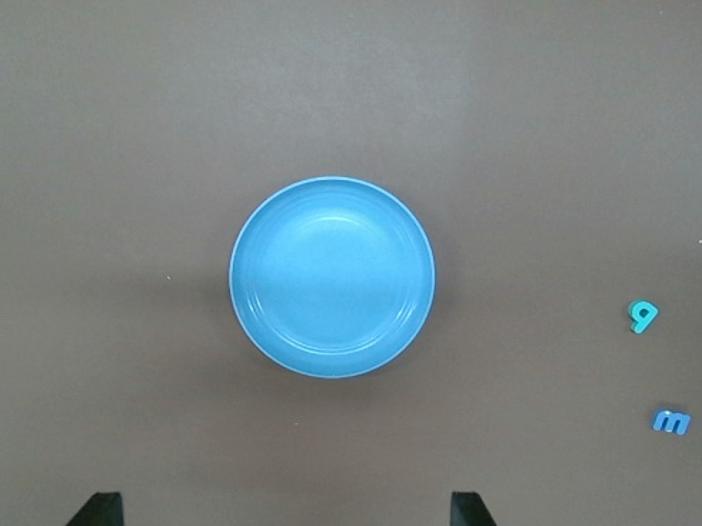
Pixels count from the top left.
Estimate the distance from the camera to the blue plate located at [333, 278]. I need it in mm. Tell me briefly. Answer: Maybe 552 mm.
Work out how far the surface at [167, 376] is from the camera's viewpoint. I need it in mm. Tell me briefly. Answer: Maybe 563 mm.
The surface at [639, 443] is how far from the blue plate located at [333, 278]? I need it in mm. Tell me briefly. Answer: About 388 mm.
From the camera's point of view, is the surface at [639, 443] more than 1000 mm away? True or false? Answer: False.
